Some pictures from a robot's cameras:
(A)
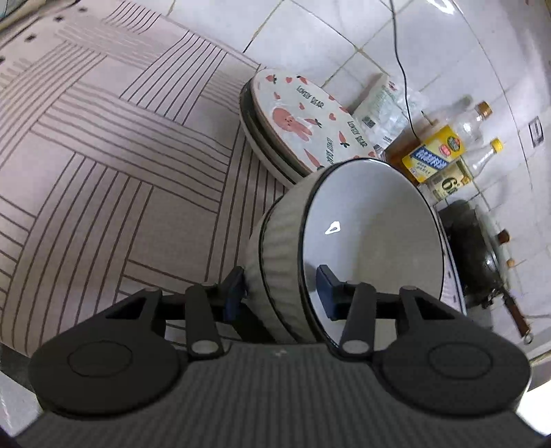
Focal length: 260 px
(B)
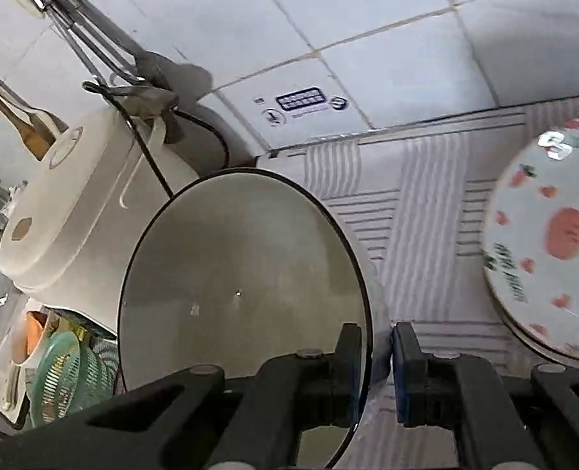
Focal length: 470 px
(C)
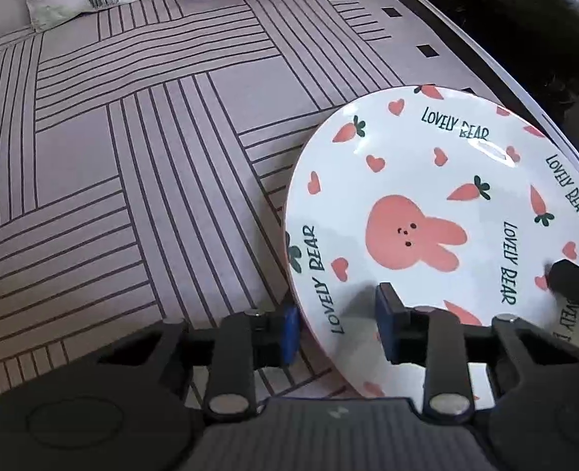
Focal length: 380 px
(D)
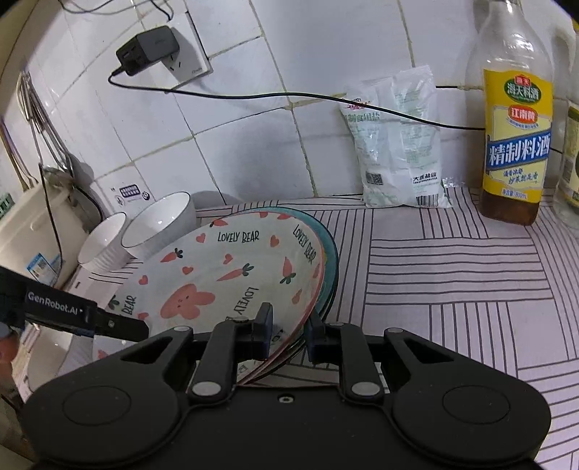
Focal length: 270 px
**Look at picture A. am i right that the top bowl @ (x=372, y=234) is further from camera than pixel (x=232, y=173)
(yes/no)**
no

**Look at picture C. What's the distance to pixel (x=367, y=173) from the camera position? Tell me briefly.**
Roughly 19.5 cm from the viewpoint.

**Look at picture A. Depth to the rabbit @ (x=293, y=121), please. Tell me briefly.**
The camera is 29.4 cm from the rabbit @ (x=293, y=121).

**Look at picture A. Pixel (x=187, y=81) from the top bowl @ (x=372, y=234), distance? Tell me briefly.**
Best guess: 25.2 cm.

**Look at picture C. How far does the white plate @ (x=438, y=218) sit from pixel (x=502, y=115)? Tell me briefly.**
About 8.7 cm, straight-line.

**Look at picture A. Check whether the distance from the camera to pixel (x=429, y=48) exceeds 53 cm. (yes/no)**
no

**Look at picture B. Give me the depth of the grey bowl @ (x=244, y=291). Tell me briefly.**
Looks like 17.9 cm.

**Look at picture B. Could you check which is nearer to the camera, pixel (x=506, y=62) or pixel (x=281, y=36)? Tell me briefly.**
That's pixel (x=506, y=62).

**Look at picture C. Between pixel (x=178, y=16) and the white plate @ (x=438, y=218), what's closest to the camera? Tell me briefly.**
It looks like the white plate @ (x=438, y=218) is nearer.

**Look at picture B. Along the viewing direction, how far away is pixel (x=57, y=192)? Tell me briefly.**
I'd say 48.8 cm.

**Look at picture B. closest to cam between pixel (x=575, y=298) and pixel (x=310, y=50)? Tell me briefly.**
Pixel (x=575, y=298) is closer.

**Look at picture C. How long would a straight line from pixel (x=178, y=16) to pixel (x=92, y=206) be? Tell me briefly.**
18.3 cm

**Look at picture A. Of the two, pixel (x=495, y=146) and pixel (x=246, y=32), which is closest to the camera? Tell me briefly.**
The nearer one is pixel (x=246, y=32).

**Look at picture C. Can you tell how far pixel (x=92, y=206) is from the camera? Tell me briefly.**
Approximately 18.6 cm.

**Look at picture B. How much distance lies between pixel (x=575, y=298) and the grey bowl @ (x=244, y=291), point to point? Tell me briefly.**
~23.2 cm

